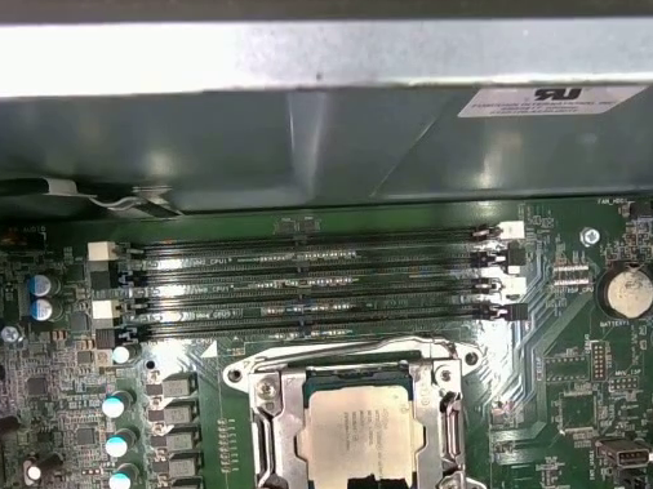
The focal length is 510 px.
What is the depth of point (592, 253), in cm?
21.3
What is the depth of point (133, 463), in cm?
20.2
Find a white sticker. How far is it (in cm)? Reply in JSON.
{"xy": [494, 101], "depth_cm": 9.4}
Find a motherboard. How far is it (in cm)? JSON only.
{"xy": [182, 382], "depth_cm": 19.5}
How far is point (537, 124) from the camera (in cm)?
10.9
